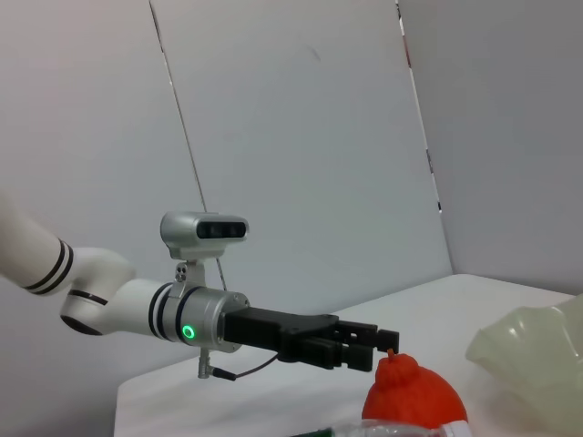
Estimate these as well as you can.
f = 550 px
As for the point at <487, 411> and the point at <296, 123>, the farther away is the point at <296, 123>.
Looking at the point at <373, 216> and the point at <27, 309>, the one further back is the point at <373, 216>.
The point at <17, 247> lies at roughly 51 cm from the camera.
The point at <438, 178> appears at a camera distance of 96 cm.
